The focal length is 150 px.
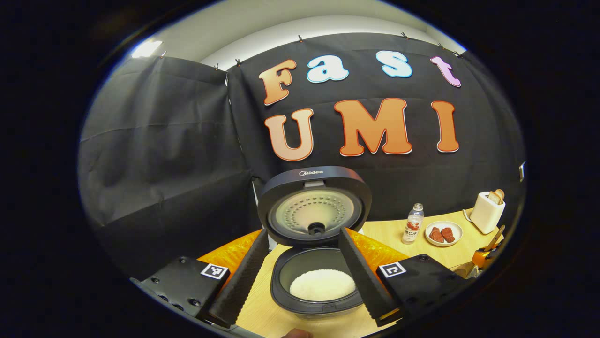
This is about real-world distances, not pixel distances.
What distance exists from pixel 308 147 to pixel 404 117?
557 mm

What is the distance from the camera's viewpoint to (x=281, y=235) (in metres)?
0.345

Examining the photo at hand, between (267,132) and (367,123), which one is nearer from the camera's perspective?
(367,123)

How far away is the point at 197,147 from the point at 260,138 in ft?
1.509

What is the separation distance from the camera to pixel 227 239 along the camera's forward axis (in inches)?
31.04

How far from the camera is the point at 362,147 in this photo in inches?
27.07

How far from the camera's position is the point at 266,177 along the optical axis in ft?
3.576

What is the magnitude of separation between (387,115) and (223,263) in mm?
787

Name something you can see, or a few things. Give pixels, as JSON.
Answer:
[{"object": "rice cooker", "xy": [323, 295]}]

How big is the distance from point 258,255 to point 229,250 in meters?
0.027

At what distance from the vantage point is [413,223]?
0.402 metres

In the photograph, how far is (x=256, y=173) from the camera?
3.574ft

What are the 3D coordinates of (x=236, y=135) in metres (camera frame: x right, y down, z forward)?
(-0.476, -0.304, 1.028)

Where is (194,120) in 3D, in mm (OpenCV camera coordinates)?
(-625, -339, 687)

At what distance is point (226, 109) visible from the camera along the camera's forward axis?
96.5 centimetres

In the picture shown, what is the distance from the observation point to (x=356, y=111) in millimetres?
651

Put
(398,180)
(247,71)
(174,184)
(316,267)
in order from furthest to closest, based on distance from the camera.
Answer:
(247,71)
(398,180)
(174,184)
(316,267)

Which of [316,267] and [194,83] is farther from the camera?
[194,83]
